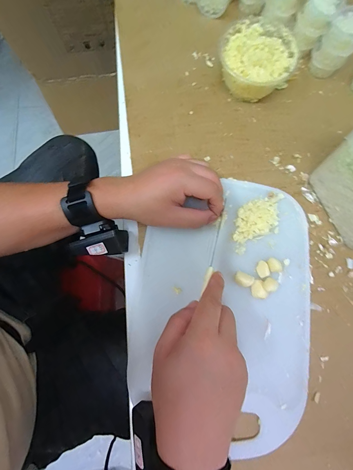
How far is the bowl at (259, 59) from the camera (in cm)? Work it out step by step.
Endpoints: (255, 17), (255, 102)
Physical size ≈ 12.4 cm
Apparent size = 102 - 17 = 85 px
Focal length ≈ 240 px
Distance = focal length * physical size / apparent size = 240 * 12.4 / 85 = 35.0 cm
